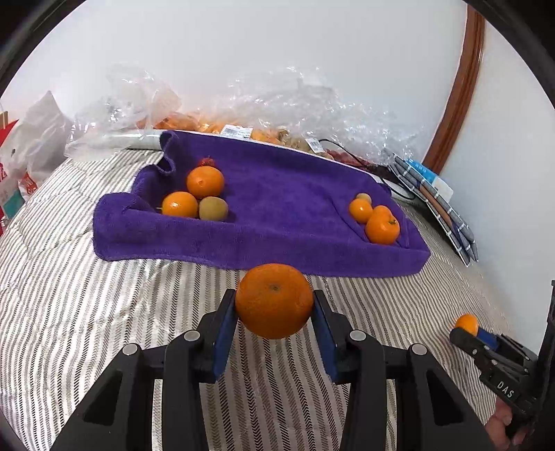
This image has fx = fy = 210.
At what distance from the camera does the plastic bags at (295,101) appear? 15.8 inches
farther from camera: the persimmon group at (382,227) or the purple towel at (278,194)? The purple towel
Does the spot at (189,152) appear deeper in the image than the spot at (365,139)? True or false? False
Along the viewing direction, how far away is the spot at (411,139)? 19.8 inches
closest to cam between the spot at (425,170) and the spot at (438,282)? The spot at (438,282)
